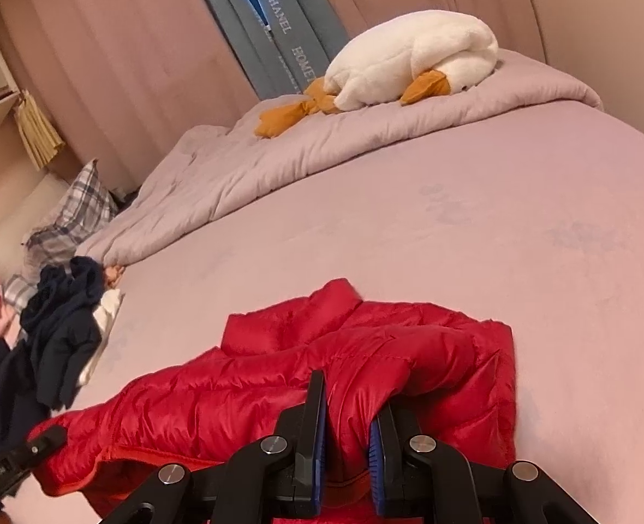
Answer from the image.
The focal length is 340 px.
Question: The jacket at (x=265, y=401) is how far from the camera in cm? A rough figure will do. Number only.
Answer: 12

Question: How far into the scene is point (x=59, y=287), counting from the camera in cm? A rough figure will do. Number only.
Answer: 75

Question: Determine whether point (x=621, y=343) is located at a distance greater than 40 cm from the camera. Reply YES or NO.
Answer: NO

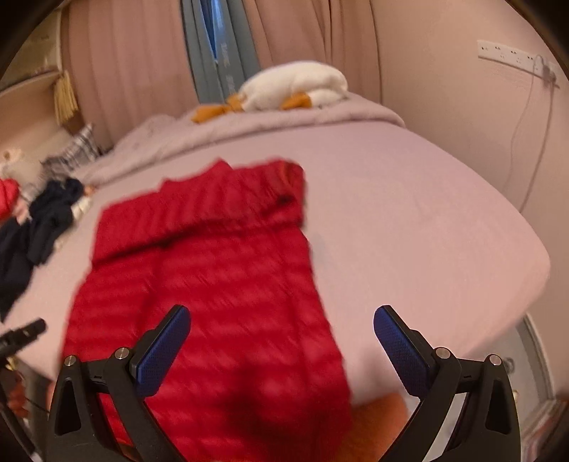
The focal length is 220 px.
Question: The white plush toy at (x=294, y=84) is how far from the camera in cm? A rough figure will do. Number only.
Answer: 72

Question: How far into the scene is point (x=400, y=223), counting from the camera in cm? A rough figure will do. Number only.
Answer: 30

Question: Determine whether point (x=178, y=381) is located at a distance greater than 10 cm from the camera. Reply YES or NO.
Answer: YES

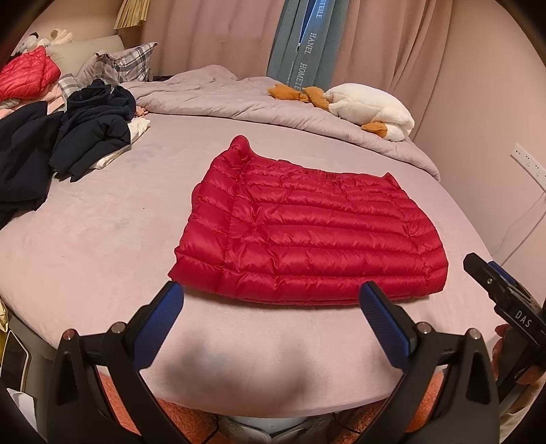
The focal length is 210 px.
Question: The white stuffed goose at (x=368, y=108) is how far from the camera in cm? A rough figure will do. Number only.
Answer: 80

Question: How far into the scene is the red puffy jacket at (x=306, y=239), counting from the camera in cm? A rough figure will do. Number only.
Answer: 24

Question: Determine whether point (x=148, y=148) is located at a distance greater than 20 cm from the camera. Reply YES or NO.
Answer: YES

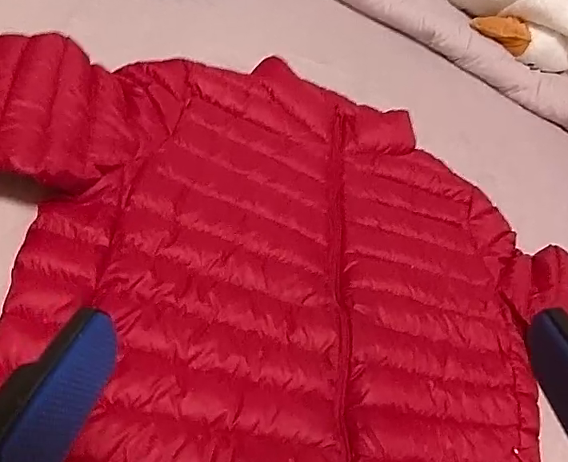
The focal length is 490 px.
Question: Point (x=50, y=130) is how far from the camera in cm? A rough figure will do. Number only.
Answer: 31

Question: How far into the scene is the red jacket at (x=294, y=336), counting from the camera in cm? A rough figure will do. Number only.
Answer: 32

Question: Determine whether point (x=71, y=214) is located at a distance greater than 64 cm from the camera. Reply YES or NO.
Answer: NO

